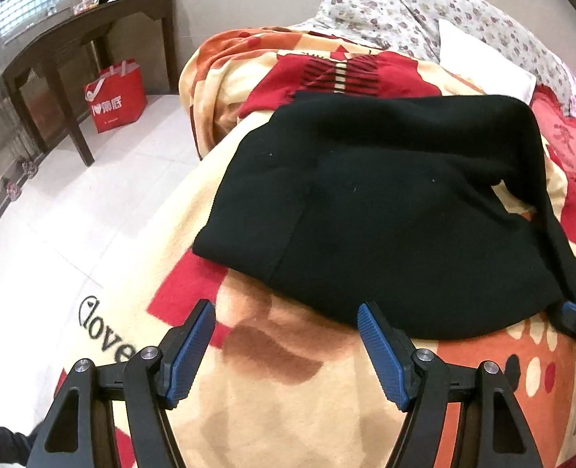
Operator: Give me the depth of the spot at column 422, row 202. A rough figure will do. Tell me briefly.
Robot: From the lens, the spot at column 422, row 202 is about 174 mm away.
Operator: Give me the depth of the spot at column 394, row 368. A rough figure will do. Tell me briefly.
Robot: From the lens, the spot at column 394, row 368 is about 69 mm away.
Operator: Give me the depth of the spot at column 389, row 210. A rough figure will do. Tell me briefly.
Robot: From the lens, the spot at column 389, row 210 is about 166 mm away.
Operator: Give me the depth of the spot at column 196, row 97. A rough figure will do. Tell me briefly.
Robot: From the lens, the spot at column 196, row 97 is about 345 mm away.
Operator: Give me the depth of the spot at column 442, row 295. A rough figure will do. Tell me briefly.
Robot: From the lens, the spot at column 442, row 295 is about 134 mm away.
